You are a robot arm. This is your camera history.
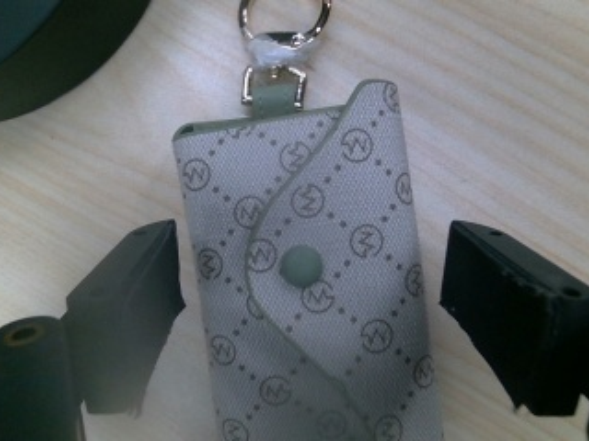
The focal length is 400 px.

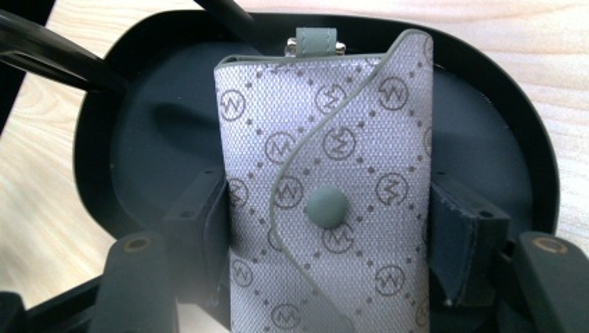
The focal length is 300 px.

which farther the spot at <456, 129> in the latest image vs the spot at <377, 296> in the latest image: The spot at <456, 129> in the latest image
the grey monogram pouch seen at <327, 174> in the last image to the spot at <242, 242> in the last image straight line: 30 millimeters
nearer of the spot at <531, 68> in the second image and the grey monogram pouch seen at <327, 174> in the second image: The grey monogram pouch seen at <327, 174> in the second image
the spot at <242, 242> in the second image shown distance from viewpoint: 83 millimeters
